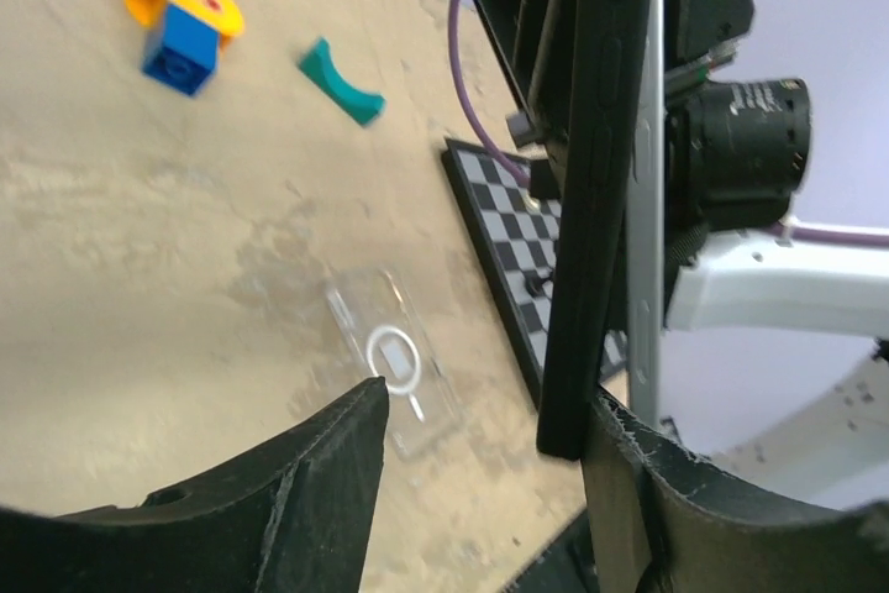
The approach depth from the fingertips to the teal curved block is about 37.3cm.
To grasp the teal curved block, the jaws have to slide left.
